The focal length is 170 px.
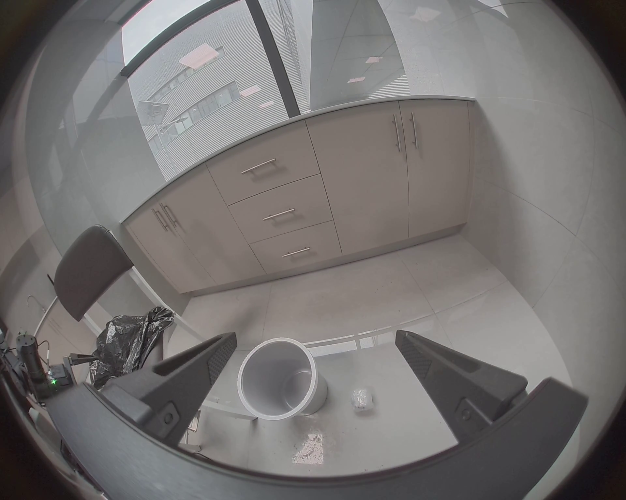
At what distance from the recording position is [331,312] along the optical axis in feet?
2.548

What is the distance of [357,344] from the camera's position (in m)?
0.615

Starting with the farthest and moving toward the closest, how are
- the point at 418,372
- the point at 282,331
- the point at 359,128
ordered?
the point at 282,331 > the point at 359,128 > the point at 418,372

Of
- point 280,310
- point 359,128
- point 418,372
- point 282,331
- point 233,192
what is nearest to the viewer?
point 418,372

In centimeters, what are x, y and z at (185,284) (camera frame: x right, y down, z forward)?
(-91.6, 24.6, 101.6)

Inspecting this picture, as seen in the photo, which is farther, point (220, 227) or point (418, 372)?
point (220, 227)

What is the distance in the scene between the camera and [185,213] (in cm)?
71.9

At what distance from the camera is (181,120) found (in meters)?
0.858

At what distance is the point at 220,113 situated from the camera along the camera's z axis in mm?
879

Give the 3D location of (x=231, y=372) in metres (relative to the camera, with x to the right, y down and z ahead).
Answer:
(-0.383, 0.570, 0.636)

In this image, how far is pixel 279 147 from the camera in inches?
22.98

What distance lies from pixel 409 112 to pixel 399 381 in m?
1.000

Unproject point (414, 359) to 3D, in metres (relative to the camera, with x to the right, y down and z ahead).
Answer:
(0.053, 0.057, 0.071)

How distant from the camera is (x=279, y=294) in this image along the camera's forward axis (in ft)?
3.184

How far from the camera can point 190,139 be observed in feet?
3.128

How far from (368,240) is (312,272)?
39.3cm

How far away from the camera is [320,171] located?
0.647 metres

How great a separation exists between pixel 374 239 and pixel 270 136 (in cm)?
67.7

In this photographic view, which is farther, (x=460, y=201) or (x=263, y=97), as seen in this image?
(x=263, y=97)

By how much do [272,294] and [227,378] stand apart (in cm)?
52.1

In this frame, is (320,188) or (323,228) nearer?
(320,188)

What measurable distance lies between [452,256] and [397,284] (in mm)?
389

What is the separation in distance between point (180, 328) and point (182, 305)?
0.656ft
